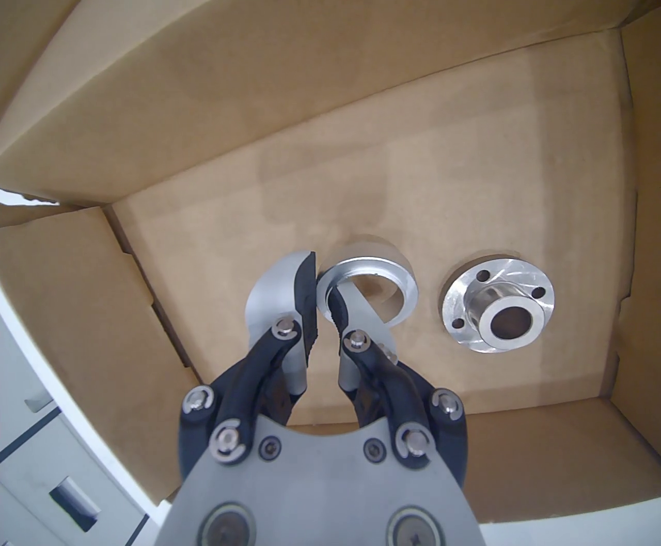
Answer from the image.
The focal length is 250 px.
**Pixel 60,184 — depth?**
Roughly 12.2 centimetres.

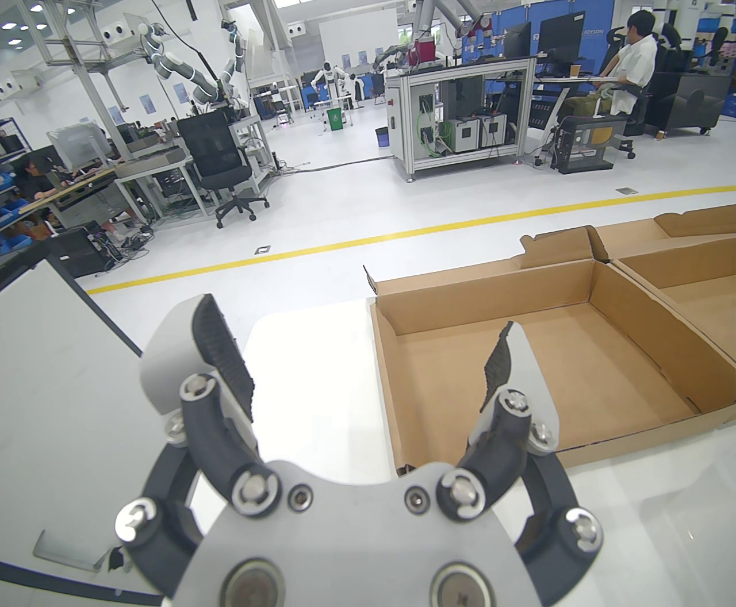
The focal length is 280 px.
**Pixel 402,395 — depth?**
Roughly 28.9 centimetres.

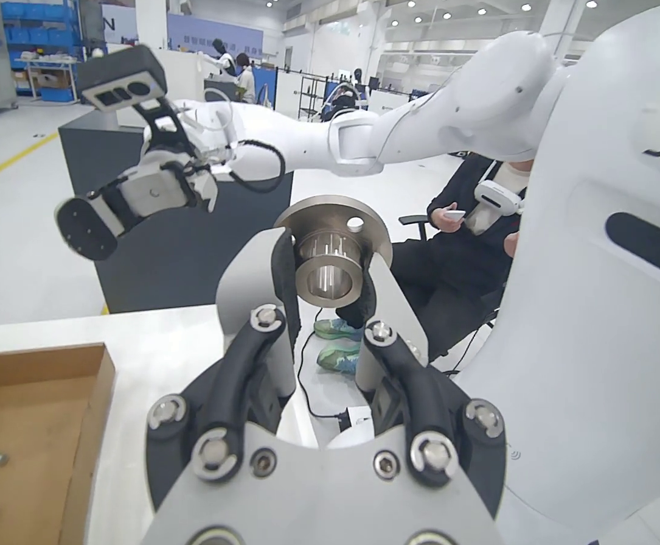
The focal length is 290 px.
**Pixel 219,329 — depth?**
Roughly 57.4 centimetres.

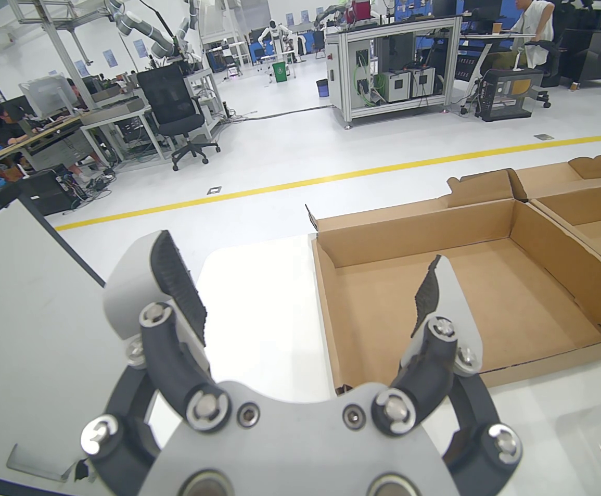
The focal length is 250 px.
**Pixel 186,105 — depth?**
Roughly 278.0 centimetres.

